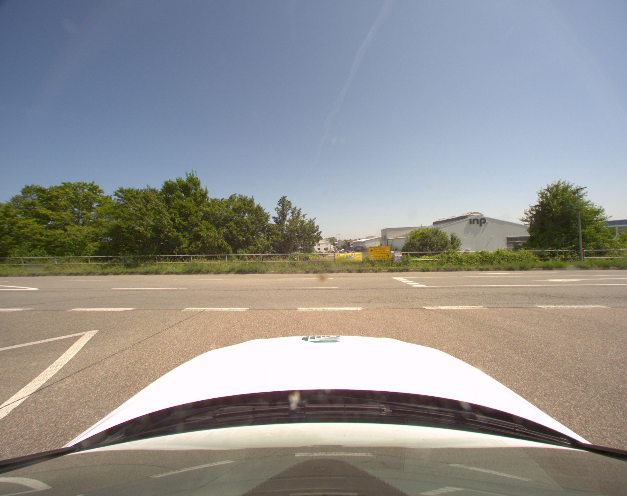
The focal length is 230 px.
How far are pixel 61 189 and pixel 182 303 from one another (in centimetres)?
2993

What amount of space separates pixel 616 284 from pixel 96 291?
1986 cm

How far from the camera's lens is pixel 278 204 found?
22859 millimetres

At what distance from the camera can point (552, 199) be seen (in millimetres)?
19756

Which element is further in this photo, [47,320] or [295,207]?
[295,207]

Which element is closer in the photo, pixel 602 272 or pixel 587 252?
pixel 602 272

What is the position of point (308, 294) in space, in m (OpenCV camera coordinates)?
(-0.32, 1.57, 7.72)

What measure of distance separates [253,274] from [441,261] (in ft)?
47.6

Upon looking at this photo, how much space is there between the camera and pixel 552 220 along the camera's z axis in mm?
20494

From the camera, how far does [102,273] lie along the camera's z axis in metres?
16.8

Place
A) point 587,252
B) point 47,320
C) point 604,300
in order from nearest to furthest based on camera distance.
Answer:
point 47,320, point 604,300, point 587,252

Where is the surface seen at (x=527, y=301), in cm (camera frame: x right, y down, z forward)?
(569, 146, 637)

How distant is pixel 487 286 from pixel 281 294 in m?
7.79

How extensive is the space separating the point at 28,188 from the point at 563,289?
141ft

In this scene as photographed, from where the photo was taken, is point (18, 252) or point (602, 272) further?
point (18, 252)

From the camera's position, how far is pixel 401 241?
188ft

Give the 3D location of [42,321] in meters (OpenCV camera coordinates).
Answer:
(-6.20, 1.67, 5.29)

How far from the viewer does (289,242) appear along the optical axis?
21516 mm

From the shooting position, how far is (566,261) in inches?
738

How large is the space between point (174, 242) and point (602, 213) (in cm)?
3726

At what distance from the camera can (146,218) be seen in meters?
20.2

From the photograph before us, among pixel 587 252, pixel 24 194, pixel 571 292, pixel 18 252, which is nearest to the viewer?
pixel 571 292

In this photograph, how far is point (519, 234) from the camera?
50.4 metres
